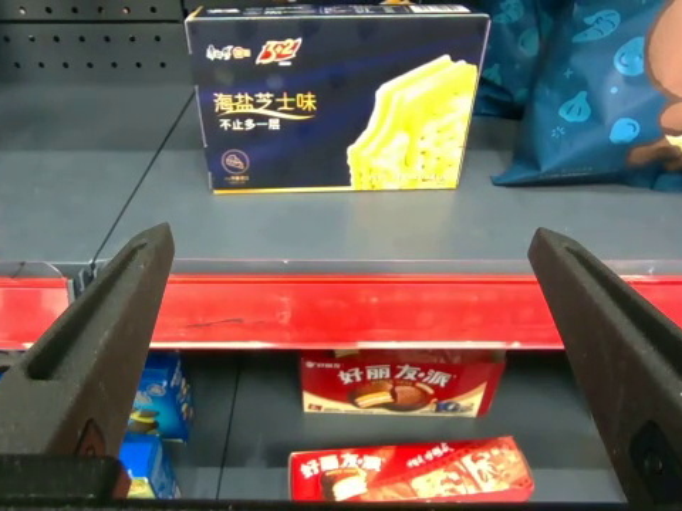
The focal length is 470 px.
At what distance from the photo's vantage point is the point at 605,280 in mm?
105

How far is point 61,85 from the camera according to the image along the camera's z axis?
0.459 metres

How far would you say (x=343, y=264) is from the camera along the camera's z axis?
0.254 meters

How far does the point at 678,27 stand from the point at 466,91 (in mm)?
114

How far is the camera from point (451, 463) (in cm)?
47.9

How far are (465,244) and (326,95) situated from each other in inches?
4.63

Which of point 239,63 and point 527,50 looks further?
point 527,50

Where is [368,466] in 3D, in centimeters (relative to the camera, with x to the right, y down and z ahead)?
(2.8, 21.5, 47.0)

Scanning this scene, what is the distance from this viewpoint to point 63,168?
328mm

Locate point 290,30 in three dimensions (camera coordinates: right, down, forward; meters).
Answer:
(-0.027, -0.119, 0.243)

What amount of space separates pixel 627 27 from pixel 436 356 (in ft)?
1.350

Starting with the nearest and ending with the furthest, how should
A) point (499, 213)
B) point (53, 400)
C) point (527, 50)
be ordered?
point (53, 400) → point (499, 213) → point (527, 50)

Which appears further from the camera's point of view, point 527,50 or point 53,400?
point 527,50

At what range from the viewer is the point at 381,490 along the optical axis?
17.81 inches

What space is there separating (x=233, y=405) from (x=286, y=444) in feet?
0.323

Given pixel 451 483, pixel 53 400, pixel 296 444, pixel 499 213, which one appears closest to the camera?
pixel 53 400

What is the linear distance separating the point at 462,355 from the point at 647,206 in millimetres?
327

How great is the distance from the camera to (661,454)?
0.255 ft

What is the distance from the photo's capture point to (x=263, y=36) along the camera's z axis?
0.797ft

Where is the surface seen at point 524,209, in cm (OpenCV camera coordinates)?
(11.7, -2.9, 29.9)

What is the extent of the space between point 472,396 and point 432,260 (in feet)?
1.421

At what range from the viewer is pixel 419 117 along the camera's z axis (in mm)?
285
